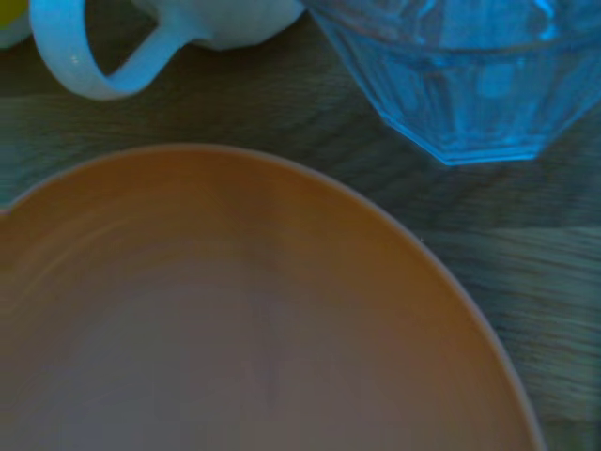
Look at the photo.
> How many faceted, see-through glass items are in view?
Just one.
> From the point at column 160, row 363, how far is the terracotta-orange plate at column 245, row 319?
32 mm
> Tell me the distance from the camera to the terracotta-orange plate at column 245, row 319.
175 mm
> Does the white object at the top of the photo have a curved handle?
Yes, it has a curved white handle.
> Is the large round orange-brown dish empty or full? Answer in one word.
Empty
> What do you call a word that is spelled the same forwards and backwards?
A word that reads the same in both directions is called a palindrome.
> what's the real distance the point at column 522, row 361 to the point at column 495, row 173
53 mm
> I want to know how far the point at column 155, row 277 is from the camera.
185 mm
